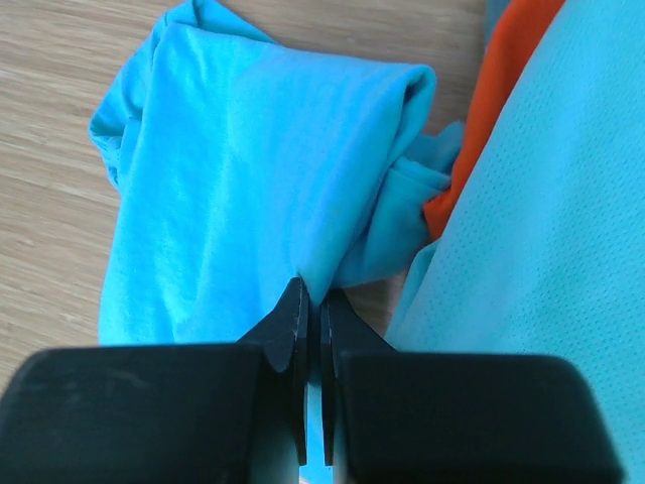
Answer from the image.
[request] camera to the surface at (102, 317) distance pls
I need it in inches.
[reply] Somewhere near 9.0 in.
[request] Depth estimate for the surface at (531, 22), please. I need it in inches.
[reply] It's about 5.0 in away.
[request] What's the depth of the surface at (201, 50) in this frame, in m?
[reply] Roughly 0.206 m.
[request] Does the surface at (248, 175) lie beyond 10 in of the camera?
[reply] no
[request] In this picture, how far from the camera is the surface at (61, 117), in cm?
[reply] Somewhere near 24.9 cm.
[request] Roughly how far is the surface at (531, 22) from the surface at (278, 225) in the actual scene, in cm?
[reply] ~12.0 cm
